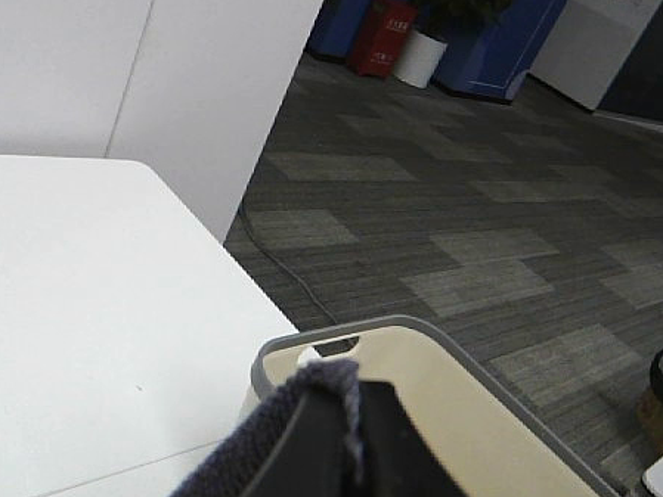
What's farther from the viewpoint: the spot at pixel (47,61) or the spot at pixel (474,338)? The spot at pixel (474,338)
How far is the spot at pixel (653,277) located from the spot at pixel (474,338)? 190cm
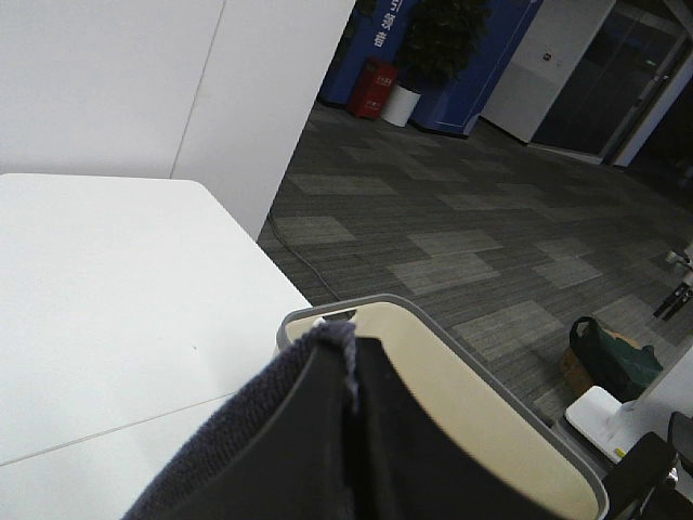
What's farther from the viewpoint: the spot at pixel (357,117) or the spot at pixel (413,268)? The spot at pixel (357,117)
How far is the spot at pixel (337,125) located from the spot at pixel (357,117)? 64cm
